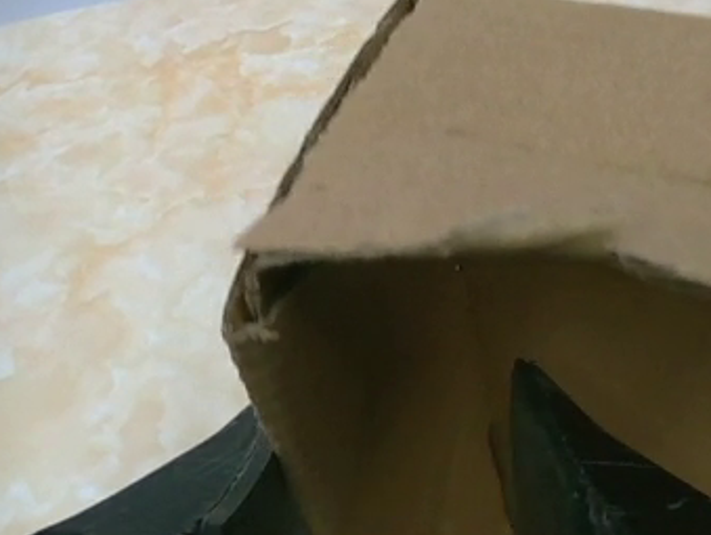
What's the distance to the surface at [244, 103] from the camera position in inches? Number only. -> 16.0
What's the distance to the surface at [313, 359] from the camera position in inches? Number only. -> 4.4
What's the distance to the surface at [468, 30] from the camera position in inches? Number only. -> 4.5
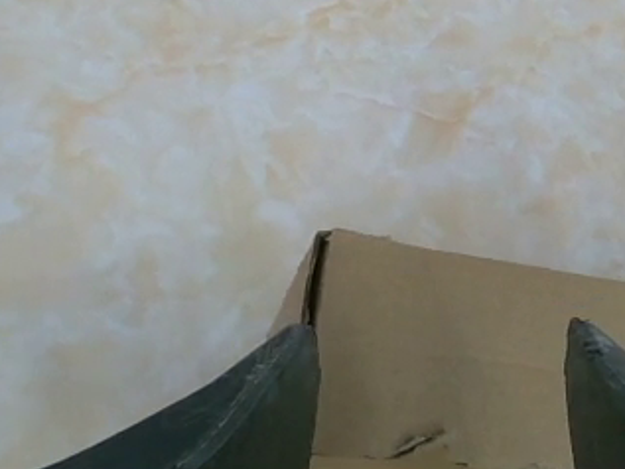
What's the distance to the surface at [466, 345] from the camera position in inches? Number only. -> 7.9
What's the distance to the surface at [326, 196] from the camera position in inches? Number only. -> 16.1
What's the distance to the surface at [543, 408] from the camera position in inches? Number only. -> 7.7
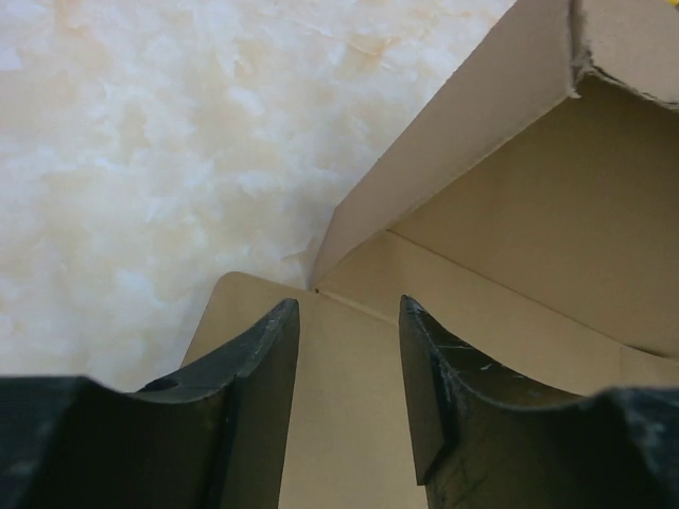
What's the distance to the surface at [520, 388] from the camera position in inches? Number only. -> 2.8
What's the distance to the surface at [503, 123] from the camera position in inches? Number only. -> 4.3
What's the distance to the surface at [544, 295] from the camera position in inches? Number only. -> 11.6
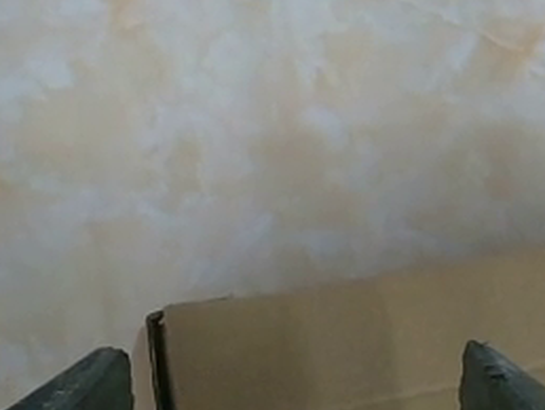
What's the distance to the surface at [482, 1] from the camera position in inches? Number only. -> 17.3
What's the distance to the surface at [438, 396] from the camera position in inches? Number only. -> 7.3
What's the distance to the surface at [406, 277] from the camera position in inches? Number only. -> 7.8
